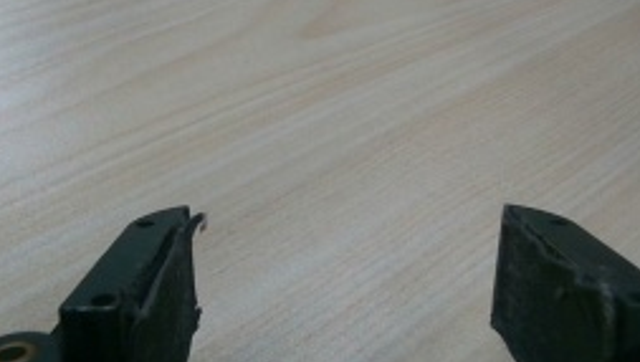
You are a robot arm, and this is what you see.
Does the surface at (241,337) appear deeper in the image than the surface at (226,163)? Reply YES or NO.
NO
Is the surface at (464,51) more in the foreground than the surface at (504,150)? Reply YES or NO.
NO
How far is the surface at (600,62) from where the picture was taken? [cm]
It's 21.9 centimetres away.
Let me know whether the surface at (385,29) is farther from the camera than 16 centimetres. Reply YES or NO.
YES
what depth is the surface at (347,226) at
[cm]
15.0 centimetres or so.
distance from the surface at (226,163) to the surface at (385,29)? [cm]
Around 9.4 centimetres.
